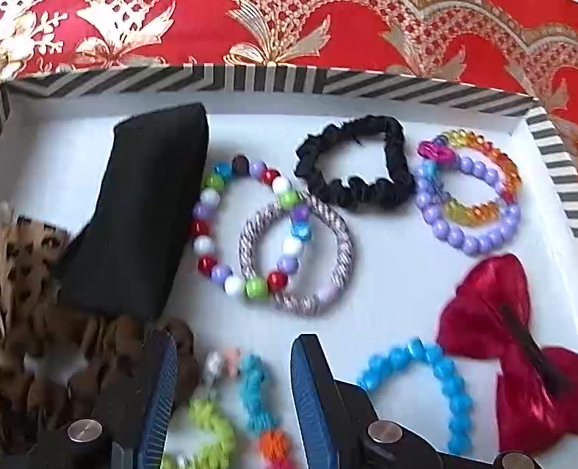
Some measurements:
Query: How far does the black scrunchie at (x=352, y=161) lie from the point of view of this shot? Give it in centimetres.
Result: Around 24.5 centimeters
Query: Checking: how far is the black pouch at (x=137, y=208) from the black scrunchie at (x=352, y=161)? Give it in centimetres.
Result: Around 12.2 centimeters
Query: Judge whether the tray at (x=258, y=82) lies more than 49 centimeters away from the camera. (yes/no)
Result: No
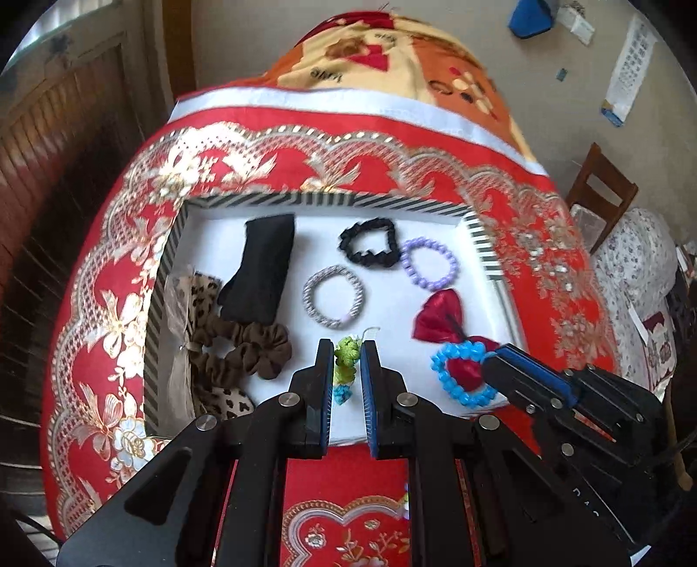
Query: How far does the black headband at (x=261, y=266) lie from the point of view of this shot? Give it in centimetres.
Result: Around 20.8 centimeters
Query: Checking: how far is the leopard bow at (x=204, y=297) from the brown scrunchie at (x=261, y=349)? Give it in centimetres.
Result: Around 7.0 centimeters
Query: Judge whether the brown scrunchie at (x=261, y=349) lies more than 30 centimeters away from the camera. (yes/no)
Result: No
